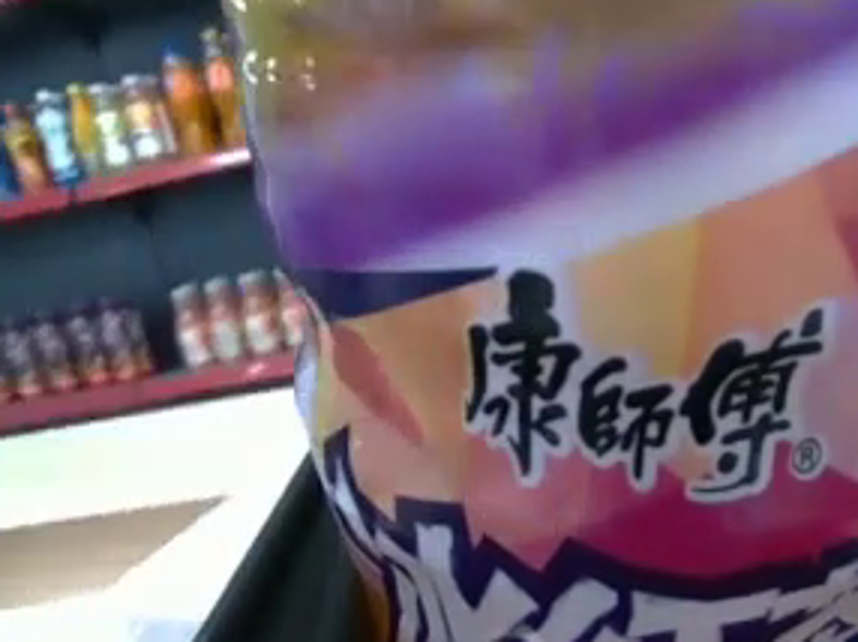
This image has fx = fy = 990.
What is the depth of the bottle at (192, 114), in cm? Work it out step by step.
Real size ≈ 17.8 cm
Edge pixels: (177, 53), (202, 155)
Size in the image = √((202 − 177)² + (155 − 53)²) = 105 px
Depth = focal length × real size / size in the image = 990 × 17.8 / 105 = 167.8 cm
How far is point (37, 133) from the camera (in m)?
1.79
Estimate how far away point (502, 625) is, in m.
0.08
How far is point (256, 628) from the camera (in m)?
0.09
